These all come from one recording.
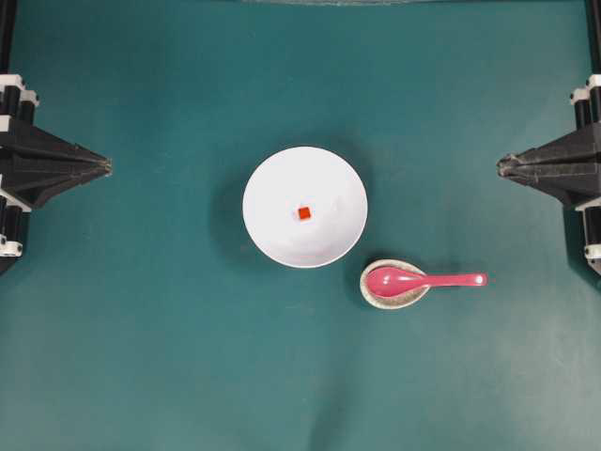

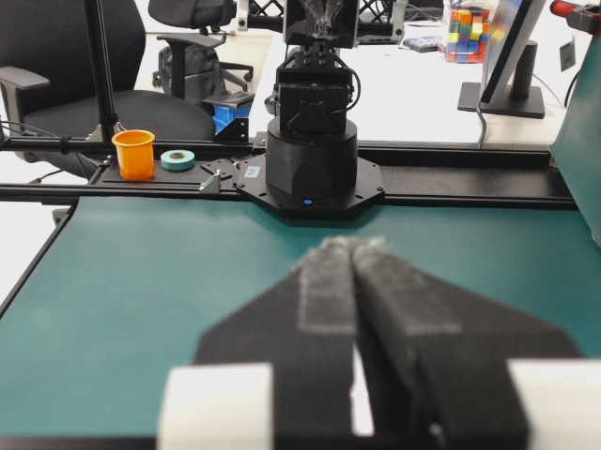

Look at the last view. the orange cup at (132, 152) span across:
5.0 cm.
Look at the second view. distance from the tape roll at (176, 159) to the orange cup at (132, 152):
8.6 cm.
